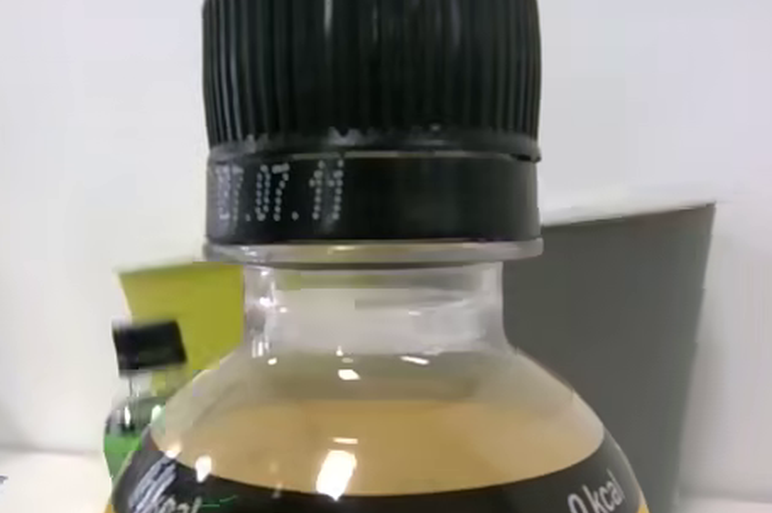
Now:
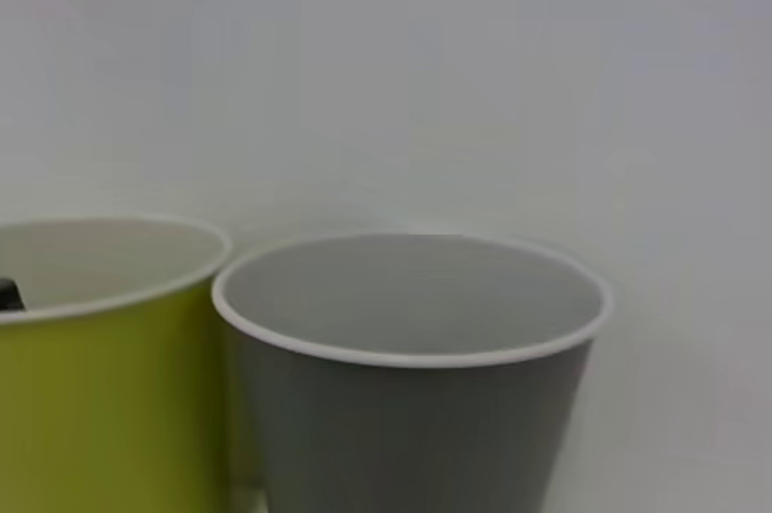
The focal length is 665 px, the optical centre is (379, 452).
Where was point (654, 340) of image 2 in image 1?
out of view
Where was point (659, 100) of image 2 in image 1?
[755, 43]
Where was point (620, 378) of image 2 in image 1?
[760, 319]
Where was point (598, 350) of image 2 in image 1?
[732, 292]
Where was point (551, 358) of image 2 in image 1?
[661, 219]
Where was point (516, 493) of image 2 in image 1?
[648, 377]
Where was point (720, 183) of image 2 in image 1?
out of view
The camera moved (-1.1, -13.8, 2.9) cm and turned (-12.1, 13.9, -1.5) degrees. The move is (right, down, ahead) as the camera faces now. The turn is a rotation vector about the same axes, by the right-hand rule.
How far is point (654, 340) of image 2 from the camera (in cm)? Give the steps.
Same point in image 1: out of view, so can't triangulate
Depth ≈ 43.6 cm
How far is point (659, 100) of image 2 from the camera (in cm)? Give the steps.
Same point in image 1: (755, 43)
Lens distortion: small
Corrected for the turn = (755, 43) rotated by (12.1, -13.9, 1.5) degrees = (618, -111)
Parallax in y = -111 − 100 = -211 px
Pixels from centre = -111 − 452 = -563 px
Depth = (focal length × move down − pixels from centre × move ahead) ÷ parallax = (665 × (-13.8) − (-563) × 2.9) ÷ (-211) = (-9177 − (-1632.7)) ÷ (-211) = -7544.3 ÷ (-211) = 35.8 cm
